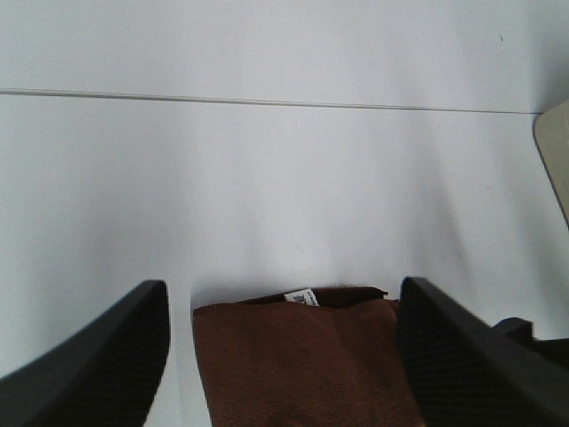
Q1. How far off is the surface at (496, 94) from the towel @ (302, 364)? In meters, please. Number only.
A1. 0.381

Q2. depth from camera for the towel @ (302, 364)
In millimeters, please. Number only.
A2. 301

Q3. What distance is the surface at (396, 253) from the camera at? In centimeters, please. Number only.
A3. 39.2

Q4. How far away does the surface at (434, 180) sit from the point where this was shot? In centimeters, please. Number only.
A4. 43.2

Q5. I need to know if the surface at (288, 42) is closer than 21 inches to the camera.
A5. Yes.

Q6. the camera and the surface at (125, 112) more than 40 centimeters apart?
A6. No.

